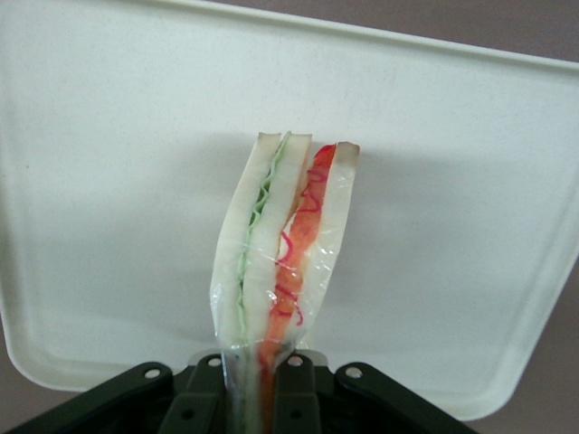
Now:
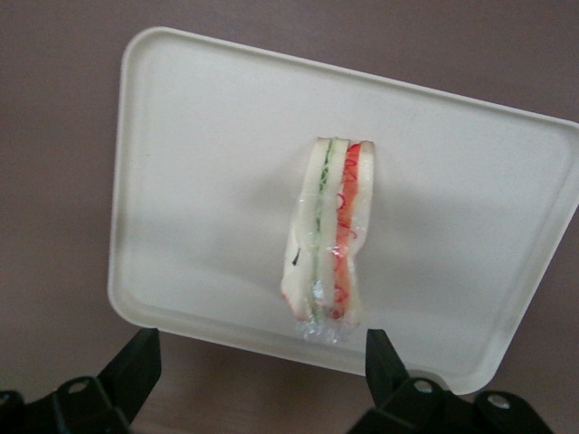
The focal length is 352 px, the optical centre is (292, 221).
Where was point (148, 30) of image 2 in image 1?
out of view
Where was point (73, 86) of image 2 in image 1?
out of view
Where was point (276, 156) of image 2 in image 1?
[209, 152]
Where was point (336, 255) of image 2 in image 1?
moved
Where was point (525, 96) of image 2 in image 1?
[542, 37]
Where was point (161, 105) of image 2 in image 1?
[30, 92]
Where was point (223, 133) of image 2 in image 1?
[129, 125]
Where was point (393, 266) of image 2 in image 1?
[380, 279]
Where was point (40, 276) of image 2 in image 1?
out of view
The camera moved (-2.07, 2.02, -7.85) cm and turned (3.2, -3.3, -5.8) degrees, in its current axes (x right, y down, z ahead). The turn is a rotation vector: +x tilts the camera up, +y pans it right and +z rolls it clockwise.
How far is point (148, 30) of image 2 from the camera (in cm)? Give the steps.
Match in image 1: out of view, so can't triangulate
Depth: about 26.8 cm
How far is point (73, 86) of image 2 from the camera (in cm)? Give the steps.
Match in image 1: out of view, so can't triangulate
Depth: about 28.8 cm
